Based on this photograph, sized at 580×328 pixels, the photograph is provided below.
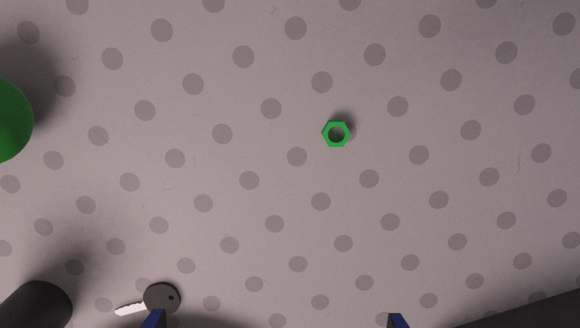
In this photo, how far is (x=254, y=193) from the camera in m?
0.28

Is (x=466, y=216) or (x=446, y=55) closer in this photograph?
(x=446, y=55)

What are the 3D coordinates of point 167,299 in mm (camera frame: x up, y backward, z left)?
(-100, -298, 90)

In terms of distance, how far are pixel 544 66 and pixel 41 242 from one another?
0.36 m

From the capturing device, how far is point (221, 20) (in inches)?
9.61

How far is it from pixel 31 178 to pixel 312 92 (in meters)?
0.20

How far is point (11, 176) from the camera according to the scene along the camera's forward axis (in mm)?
273

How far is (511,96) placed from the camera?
0.26 m

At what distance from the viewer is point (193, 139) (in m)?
0.27

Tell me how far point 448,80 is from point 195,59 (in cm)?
15.9

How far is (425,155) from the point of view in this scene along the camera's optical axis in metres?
0.27

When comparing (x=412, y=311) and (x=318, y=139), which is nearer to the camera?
(x=318, y=139)

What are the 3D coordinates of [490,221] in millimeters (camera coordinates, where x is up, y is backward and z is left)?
(-40, -284, -140)

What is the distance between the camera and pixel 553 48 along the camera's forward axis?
249mm

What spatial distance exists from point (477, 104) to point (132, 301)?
0.28 m

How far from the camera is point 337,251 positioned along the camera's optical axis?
0.29 m

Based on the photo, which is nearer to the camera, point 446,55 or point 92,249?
point 446,55
